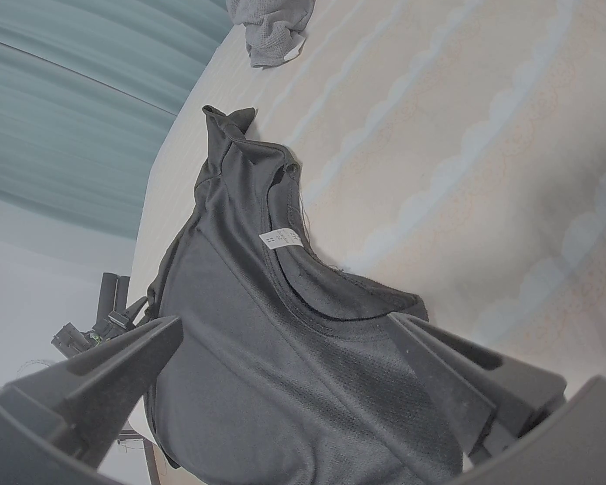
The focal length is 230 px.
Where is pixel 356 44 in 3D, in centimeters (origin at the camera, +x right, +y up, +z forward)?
(6.2, 20.2, 18.1)

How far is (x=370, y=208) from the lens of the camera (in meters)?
0.152

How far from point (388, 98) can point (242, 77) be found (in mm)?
389

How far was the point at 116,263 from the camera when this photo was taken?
192.0cm

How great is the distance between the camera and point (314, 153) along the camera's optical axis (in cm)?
19.8

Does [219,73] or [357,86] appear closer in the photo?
[357,86]

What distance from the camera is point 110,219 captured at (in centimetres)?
184.5

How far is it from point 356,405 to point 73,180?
8.000ft

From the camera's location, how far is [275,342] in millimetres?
182

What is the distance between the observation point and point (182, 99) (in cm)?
120.7

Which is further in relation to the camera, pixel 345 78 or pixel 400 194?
pixel 345 78

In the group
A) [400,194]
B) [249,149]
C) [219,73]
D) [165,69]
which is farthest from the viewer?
[165,69]

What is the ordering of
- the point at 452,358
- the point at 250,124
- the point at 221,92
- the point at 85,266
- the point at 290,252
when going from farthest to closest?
the point at 85,266 → the point at 221,92 → the point at 250,124 → the point at 290,252 → the point at 452,358

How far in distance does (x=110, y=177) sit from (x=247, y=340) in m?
2.142

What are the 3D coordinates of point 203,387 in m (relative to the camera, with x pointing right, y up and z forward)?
(-0.119, -0.187, 0.247)

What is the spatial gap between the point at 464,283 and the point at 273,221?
6.28 inches

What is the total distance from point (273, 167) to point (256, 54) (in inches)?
8.78

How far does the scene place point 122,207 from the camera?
5.895 ft

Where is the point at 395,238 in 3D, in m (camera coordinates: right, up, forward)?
(0.057, 0.002, 0.137)

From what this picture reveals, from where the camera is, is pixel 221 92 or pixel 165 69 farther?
pixel 165 69

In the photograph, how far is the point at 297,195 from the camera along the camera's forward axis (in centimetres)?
19.7

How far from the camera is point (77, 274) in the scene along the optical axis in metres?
1.584

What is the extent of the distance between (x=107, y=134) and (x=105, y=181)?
0.508 meters
